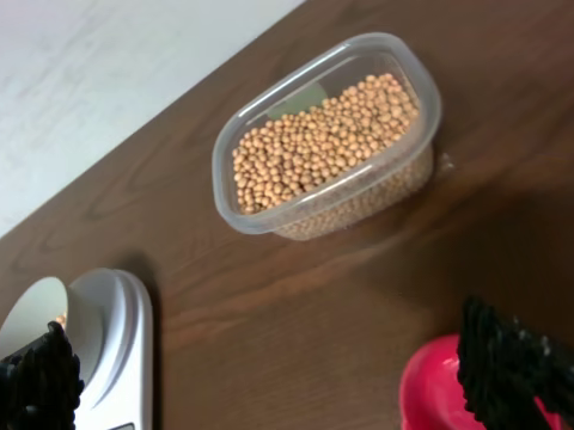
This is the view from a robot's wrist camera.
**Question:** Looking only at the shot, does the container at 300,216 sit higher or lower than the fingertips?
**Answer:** The container at 300,216 is higher in the shot.

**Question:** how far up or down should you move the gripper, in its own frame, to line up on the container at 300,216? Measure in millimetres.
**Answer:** Go 33 mm down.

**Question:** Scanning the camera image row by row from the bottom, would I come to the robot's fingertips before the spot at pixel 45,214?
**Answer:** Yes.

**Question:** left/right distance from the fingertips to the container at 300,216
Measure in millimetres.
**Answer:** It's 29 mm to the right.

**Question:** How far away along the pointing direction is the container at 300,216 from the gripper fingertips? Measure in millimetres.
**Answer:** I'd say 150 mm.

